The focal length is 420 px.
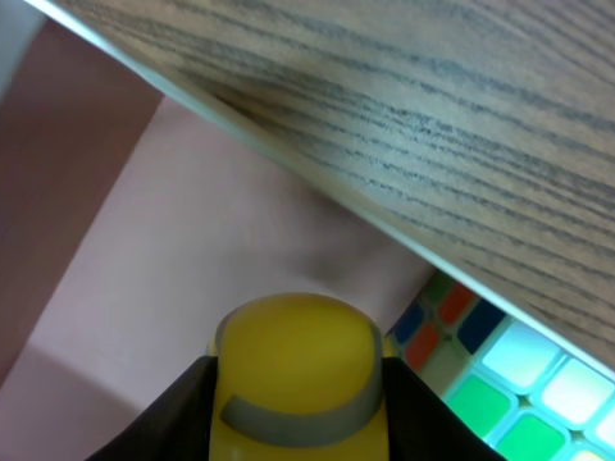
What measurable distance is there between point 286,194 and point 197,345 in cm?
7.4

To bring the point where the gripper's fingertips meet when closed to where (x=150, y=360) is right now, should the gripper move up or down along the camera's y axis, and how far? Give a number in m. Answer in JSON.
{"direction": "down", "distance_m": 0.021}

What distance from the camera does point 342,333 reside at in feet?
0.290

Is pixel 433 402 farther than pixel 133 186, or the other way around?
pixel 133 186

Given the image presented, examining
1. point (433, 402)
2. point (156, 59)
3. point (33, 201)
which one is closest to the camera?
point (433, 402)

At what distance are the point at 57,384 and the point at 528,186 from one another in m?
0.212

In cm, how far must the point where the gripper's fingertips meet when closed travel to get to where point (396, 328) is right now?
8.2

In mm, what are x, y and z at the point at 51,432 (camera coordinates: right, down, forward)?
(-115, 90, 181)

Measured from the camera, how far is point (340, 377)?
0.082m

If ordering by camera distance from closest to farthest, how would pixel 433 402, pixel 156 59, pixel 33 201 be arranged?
pixel 433 402, pixel 33 201, pixel 156 59

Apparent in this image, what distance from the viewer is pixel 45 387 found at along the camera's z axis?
17.7 centimetres

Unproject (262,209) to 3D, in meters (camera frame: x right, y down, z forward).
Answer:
(-0.018, -0.008, 0.163)

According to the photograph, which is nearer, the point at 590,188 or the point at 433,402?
the point at 433,402

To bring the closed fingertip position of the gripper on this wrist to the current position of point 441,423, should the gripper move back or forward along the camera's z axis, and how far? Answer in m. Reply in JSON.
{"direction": "back", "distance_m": 0.031}

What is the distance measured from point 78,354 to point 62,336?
10 mm

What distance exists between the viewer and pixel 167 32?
151 millimetres

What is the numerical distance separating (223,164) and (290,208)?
3.1 cm

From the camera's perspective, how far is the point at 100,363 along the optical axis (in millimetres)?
175

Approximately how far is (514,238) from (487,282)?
0.066ft

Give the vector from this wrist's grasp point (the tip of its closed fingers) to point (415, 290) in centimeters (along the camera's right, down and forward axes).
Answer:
(4.7, -1.0, 7.4)

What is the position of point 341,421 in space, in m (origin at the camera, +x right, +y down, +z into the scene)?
(0.006, 0.036, 0.079)

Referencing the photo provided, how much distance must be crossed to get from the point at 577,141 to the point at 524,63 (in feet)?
0.117

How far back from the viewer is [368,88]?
15.5 centimetres

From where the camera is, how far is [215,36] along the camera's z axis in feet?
0.497

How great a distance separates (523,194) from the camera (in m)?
0.162

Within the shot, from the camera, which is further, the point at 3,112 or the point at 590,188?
the point at 590,188

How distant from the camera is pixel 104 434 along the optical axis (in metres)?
0.182
